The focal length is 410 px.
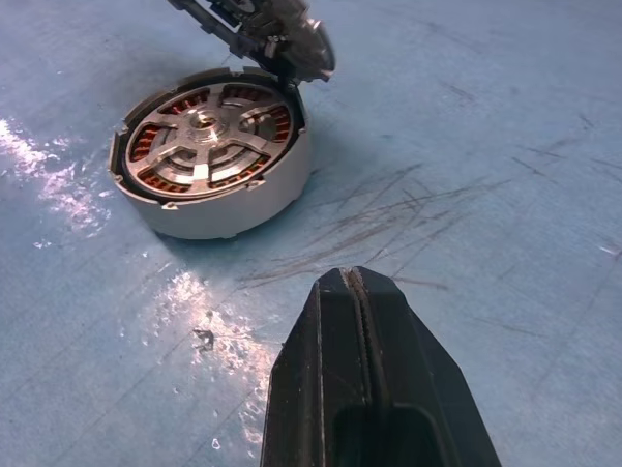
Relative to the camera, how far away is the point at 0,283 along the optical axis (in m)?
0.19

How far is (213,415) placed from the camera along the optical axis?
0.483 feet

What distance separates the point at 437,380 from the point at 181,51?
28.9 cm

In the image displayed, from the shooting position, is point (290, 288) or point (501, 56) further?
point (501, 56)

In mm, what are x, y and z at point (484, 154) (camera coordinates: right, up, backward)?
(84, 38, -200)

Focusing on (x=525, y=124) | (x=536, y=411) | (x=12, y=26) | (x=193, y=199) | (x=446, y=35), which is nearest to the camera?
(x=536, y=411)

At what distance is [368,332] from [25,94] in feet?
1.08

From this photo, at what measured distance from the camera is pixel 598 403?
0.14m

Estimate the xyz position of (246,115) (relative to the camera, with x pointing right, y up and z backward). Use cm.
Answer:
(-3.1, 5.6, -19.4)

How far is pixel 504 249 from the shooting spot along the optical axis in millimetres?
171

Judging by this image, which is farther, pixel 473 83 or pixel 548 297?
pixel 473 83

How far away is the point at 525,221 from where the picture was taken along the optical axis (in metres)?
0.18

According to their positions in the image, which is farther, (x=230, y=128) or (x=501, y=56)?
(x=501, y=56)

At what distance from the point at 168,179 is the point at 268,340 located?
0.08 meters

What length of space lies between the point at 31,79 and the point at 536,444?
0.38 meters

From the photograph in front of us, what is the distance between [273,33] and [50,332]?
0.526 ft

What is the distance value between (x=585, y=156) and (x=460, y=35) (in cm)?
11.0

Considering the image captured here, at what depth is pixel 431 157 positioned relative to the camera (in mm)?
201

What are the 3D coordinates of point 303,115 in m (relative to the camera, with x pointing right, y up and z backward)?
(-0.004, 0.054, -0.188)

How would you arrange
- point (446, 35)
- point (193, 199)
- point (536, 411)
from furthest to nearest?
1. point (446, 35)
2. point (193, 199)
3. point (536, 411)

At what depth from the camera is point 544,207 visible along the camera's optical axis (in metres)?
0.18

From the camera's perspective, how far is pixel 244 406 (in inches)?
5.82

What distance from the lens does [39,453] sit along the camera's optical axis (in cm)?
14.5
